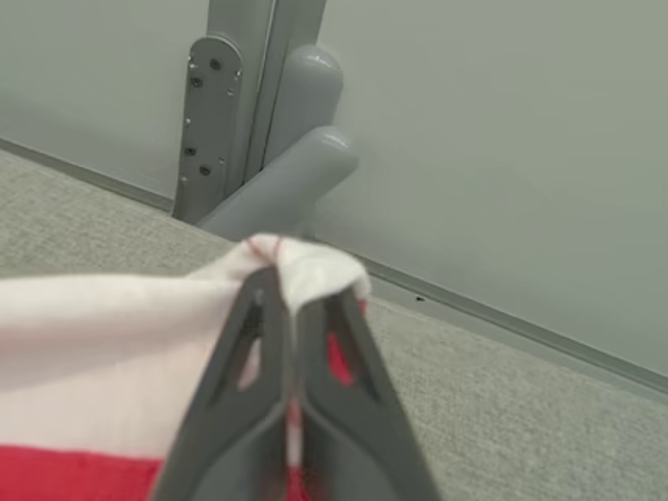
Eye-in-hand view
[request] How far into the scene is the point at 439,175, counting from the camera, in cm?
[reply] 51.6
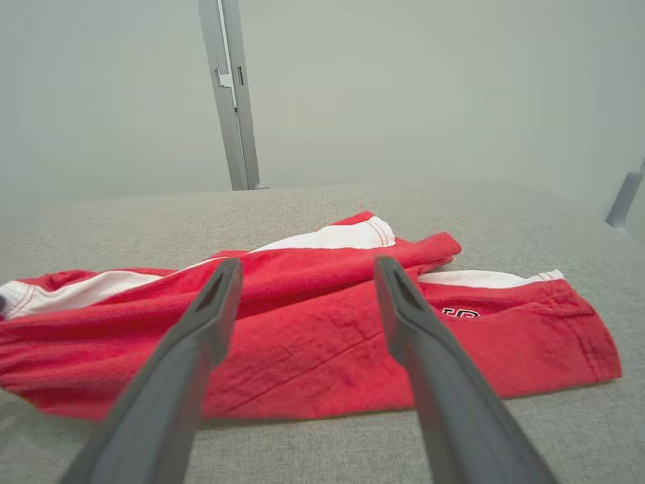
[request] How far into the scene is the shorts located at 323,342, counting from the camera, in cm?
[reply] 19.9
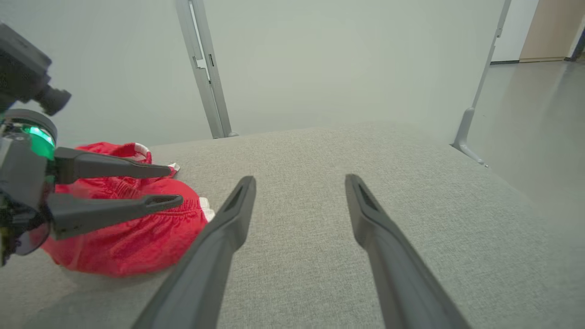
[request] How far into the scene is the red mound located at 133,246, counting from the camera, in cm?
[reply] 20.1
